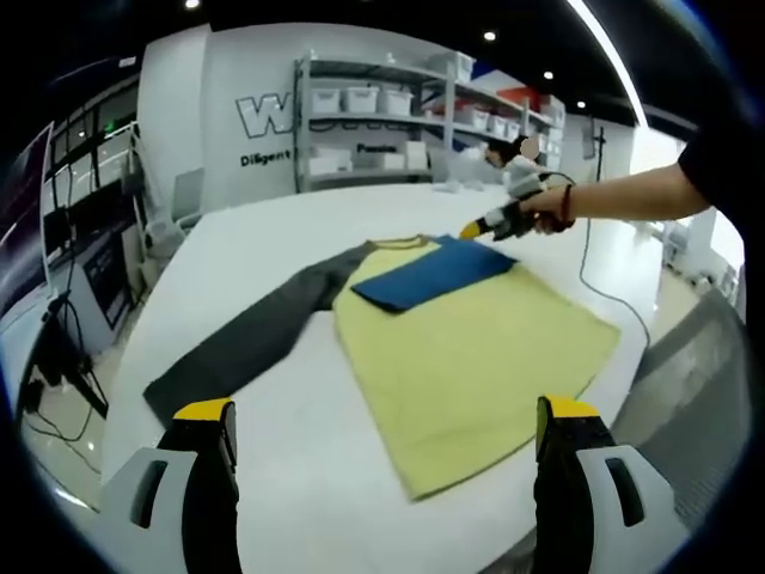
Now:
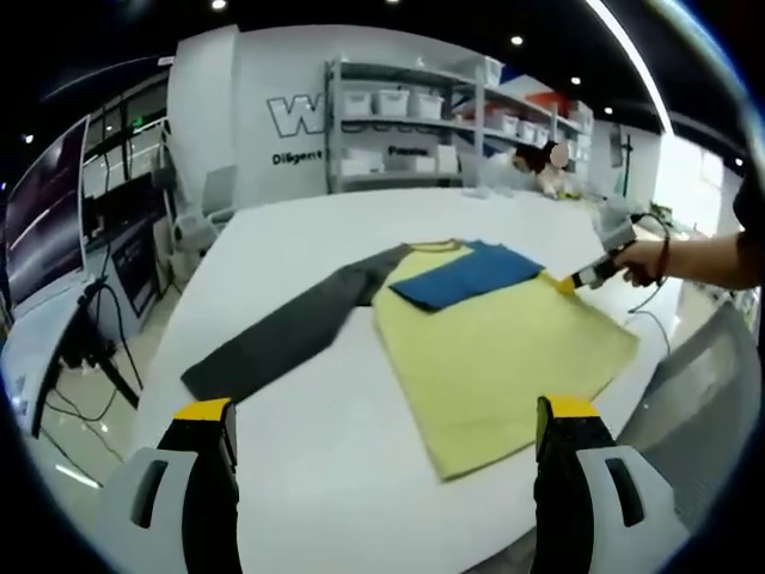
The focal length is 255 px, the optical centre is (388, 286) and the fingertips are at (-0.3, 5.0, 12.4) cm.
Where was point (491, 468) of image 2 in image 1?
[466, 484]
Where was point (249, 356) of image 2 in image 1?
[209, 367]
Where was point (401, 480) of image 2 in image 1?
[367, 500]
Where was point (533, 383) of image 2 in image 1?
[510, 386]
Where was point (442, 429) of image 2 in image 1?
[411, 443]
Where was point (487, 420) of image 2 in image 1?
[459, 431]
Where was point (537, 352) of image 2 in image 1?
[512, 351]
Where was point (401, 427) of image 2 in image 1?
[366, 443]
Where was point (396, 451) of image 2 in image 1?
[360, 469]
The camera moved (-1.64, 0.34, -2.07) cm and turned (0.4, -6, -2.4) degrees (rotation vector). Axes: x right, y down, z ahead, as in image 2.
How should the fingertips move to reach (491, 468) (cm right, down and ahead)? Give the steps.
In image 1: (466, 484)
Lens distortion: too large to triangulate
Depth by eye ~ 15.4 cm
Right of the camera ~ 8.4 cm
Down from the camera ~ 14.7 cm
Offset = (right, down, depth) - fingertips = (8.4, 14.7, 15.4) - (-0.3, 5.0, 12.4) = (8.7, 9.7, 3.0) cm
If I closed now, would that point be between the fingertips? no
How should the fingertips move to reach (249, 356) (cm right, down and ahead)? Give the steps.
In image 1: (209, 367)
Lens distortion: too large to triangulate
Depth by eye ~ 25.7 cm
Right of the camera ~ -16.2 cm
Down from the camera ~ 8.2 cm
Offset = (right, down, depth) - fingertips = (-16.2, 8.2, 25.7) - (-0.3, 5.0, 12.4) = (-15.9, 3.2, 13.3) cm
If I closed now, would that point be between the fingertips? no
